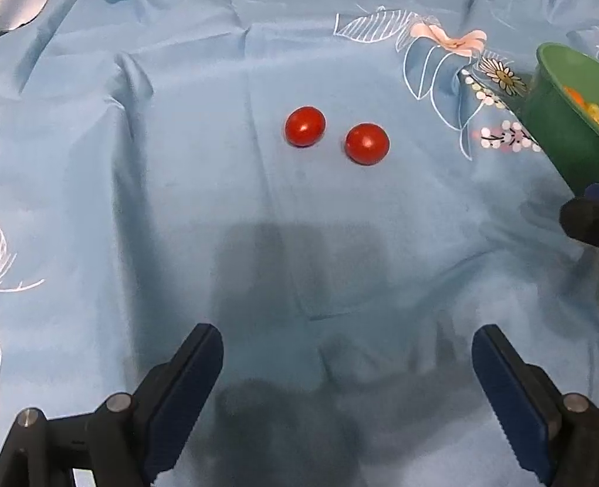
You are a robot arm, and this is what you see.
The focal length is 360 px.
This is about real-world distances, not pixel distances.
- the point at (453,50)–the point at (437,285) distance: 0.23 meters
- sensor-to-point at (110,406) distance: 0.07 meters
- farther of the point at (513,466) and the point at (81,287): the point at (81,287)
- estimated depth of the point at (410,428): 0.14 meters
